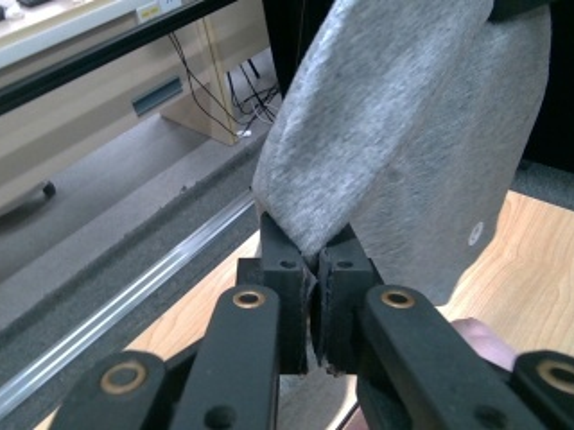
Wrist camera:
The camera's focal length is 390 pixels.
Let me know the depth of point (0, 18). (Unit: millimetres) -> 1055
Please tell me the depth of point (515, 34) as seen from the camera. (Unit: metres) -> 0.16
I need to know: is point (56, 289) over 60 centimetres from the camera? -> yes
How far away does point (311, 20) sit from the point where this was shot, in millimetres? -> 1242
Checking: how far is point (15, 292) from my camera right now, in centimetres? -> 127
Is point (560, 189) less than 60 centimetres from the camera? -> no
